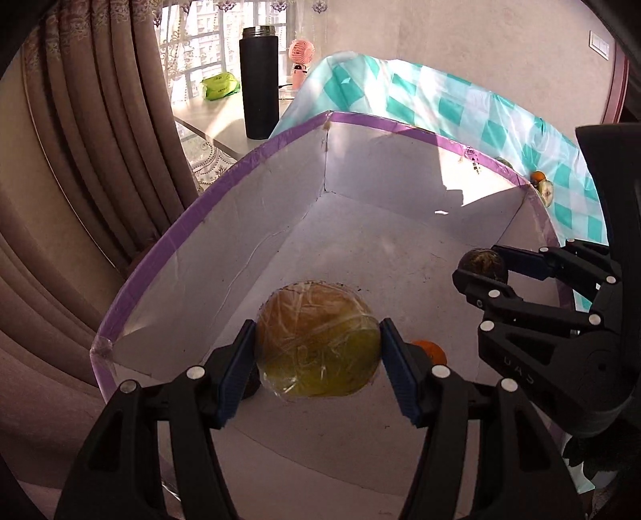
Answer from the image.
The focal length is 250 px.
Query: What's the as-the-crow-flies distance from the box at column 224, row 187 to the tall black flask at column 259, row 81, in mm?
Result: Around 295 millimeters, point to point.
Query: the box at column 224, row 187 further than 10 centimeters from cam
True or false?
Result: true
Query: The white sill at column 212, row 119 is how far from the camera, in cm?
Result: Maybe 51 centimeters.
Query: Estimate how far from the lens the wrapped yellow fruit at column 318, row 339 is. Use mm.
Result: The wrapped yellow fruit at column 318, row 339 sits about 92 millimeters away.
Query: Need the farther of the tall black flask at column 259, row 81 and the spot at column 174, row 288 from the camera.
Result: My answer is the tall black flask at column 259, row 81.
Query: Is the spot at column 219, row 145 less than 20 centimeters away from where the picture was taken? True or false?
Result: false
